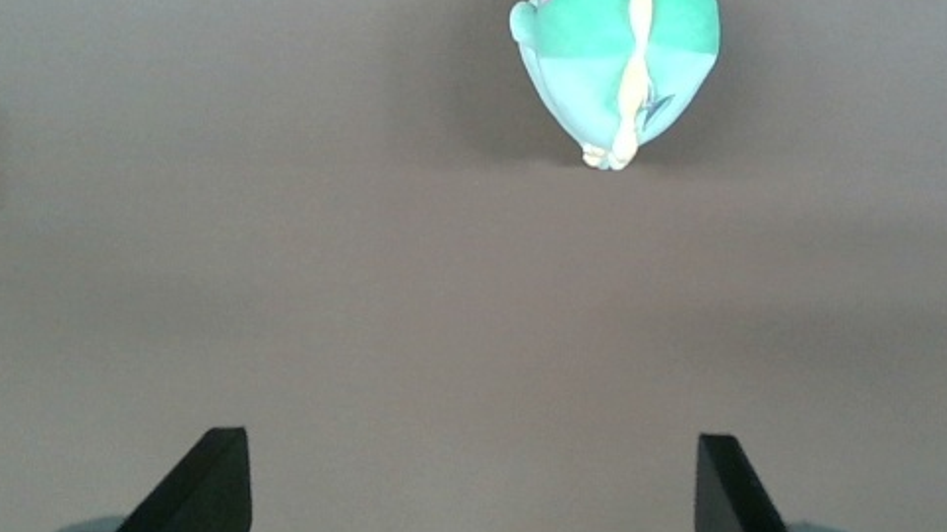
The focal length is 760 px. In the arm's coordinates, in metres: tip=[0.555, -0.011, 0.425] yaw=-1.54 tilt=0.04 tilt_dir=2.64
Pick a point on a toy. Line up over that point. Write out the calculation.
Toy: pixel (615, 34)
Going straight down, the gripper lands at: (521, 170)
Gap right in the picture ≈ 0.053 m
Gap up in the picture ≈ 0.096 m
Picture right, in the arm's axes = (cos(yaw), sin(yaw)) = (cos(-1.54), sin(-1.54)) = (0.031, -1.000)
Picture up, in the arm's axes = (-sin(yaw), cos(yaw)) = (1.000, 0.031)
Move = gap right × picture right + gap up × picture up = 0.053 × (0.031, -1.000) + 0.096 × (1.000, 0.031) = (0.098, -0.050) m
Goal = tip + move = (0.555, -0.011) + (0.098, -0.050) = (0.653, -0.061) m
Length of the move = √(0.098² + (-0.050)²) = 0.110 m
Lined up before the move (within 0.02 m)? 0.110 ≥ 0.02, so no
